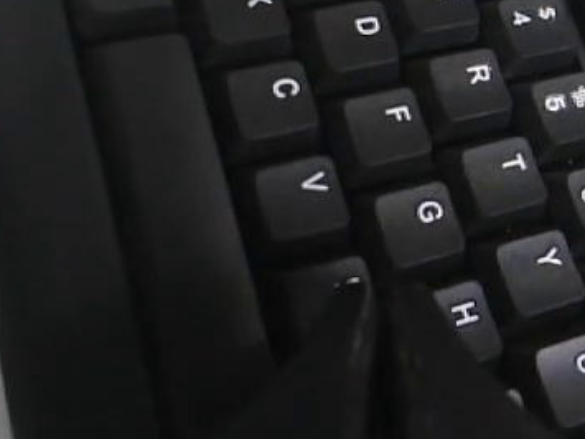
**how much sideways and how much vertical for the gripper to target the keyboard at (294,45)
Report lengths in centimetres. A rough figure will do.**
left 2 cm / up 4 cm

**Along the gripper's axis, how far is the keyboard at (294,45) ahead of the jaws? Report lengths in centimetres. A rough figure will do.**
5 cm

